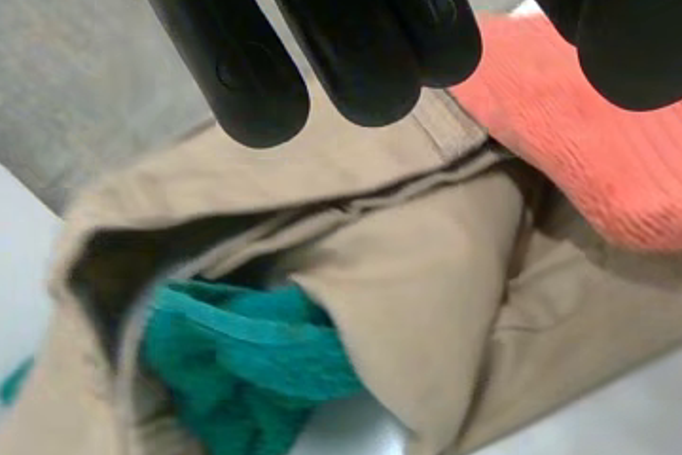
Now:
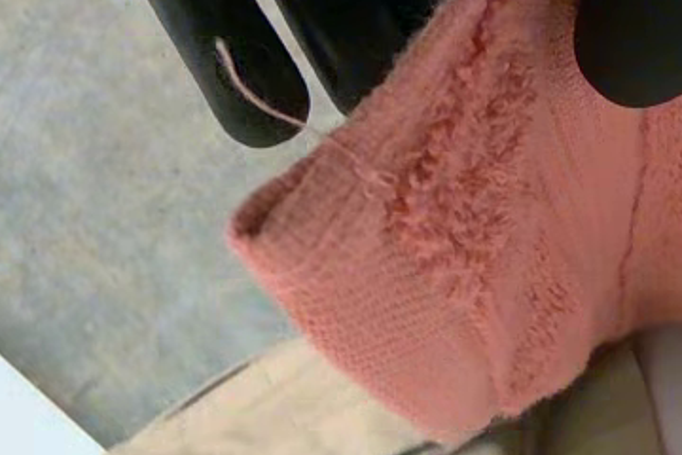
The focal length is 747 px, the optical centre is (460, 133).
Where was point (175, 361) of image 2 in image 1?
[150, 155]
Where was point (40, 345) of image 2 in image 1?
[11, 131]
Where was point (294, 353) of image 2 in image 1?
hidden
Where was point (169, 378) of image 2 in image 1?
hidden
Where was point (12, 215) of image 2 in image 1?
out of view
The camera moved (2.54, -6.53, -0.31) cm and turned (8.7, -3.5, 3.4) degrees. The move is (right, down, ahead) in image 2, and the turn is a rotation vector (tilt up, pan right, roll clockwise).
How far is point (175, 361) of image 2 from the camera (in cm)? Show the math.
Same point in image 1: (150, 155)
Lens distortion: small
Without the rotation = (150, 155) rotated by (-8.7, 3.5, -3.4) degrees = (202, 285)
Parallax in y = 285 - 361 = -76 px
Pixels from centre = 285 - 133 = 152 px
Depth = (focal length × move down - pixels from centre × move ahead) / parallax = (747 × (-6.53) - 152 × (-0.31)) / (-76) = (-4877.91 - (-47.12)) / (-76) = -4830.79 / (-76) = 63.6 cm
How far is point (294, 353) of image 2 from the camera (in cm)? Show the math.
Same point in image 1: hidden, so can't triangulate
Estimated depth ≈ 35.2 cm
